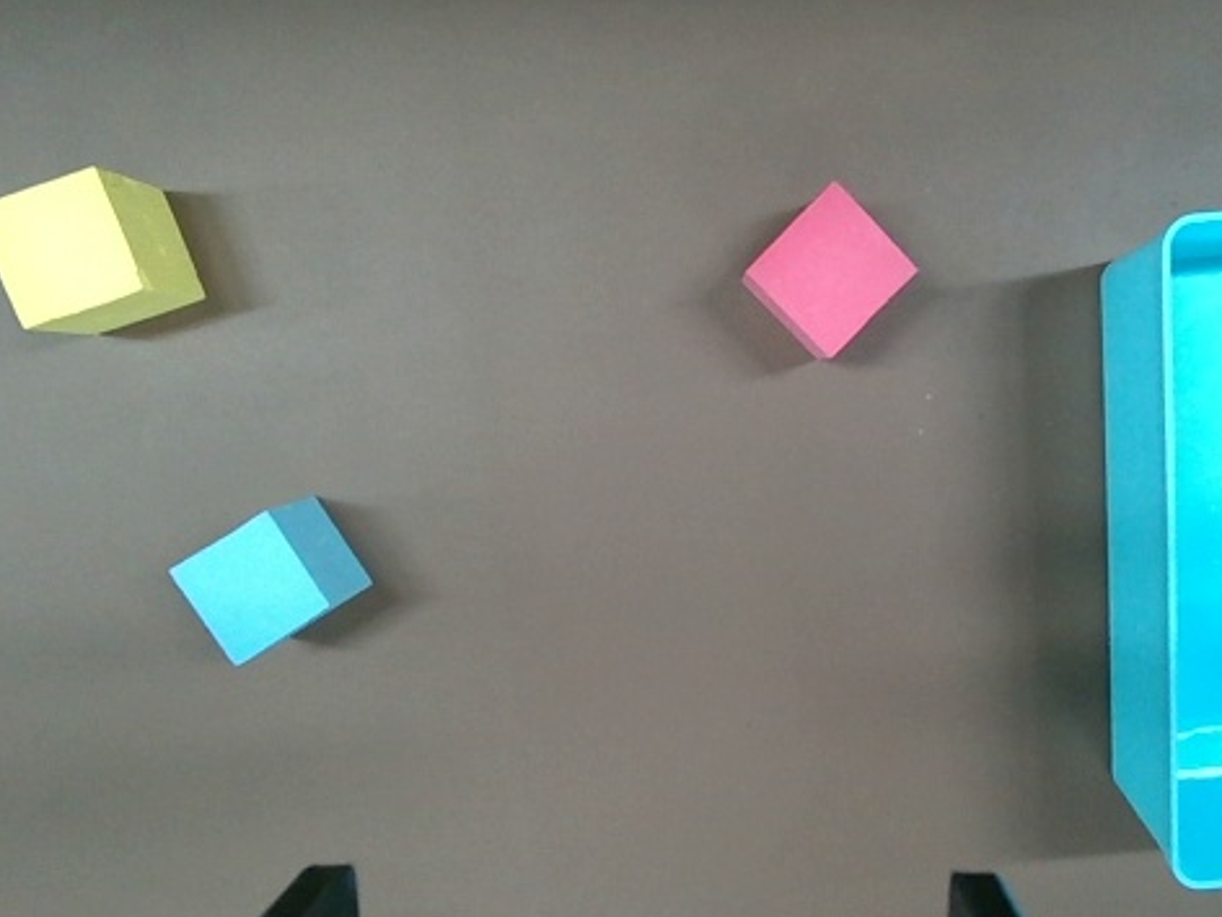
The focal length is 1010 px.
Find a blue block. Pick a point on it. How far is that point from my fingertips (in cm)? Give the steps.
Where the fingertips would meet: at (662, 894), depth ≈ 16.4 cm
Blue block: at (283, 571), depth ≈ 49.2 cm
Forward = object depth - fingertip depth = 49.2 - 16.4 = 32.8 cm
Right of the fingertips ≈ -20.9 cm
Down from the fingertips ≈ -3.9 cm
Distance = sqrt(forward^2 + right^2 + down^2) = sqrt(32.8^2 + (-20.9)^2 + (-3.9)^2) = 39.1 cm
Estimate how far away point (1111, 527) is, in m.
0.550
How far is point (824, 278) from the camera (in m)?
0.479
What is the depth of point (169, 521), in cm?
55.0
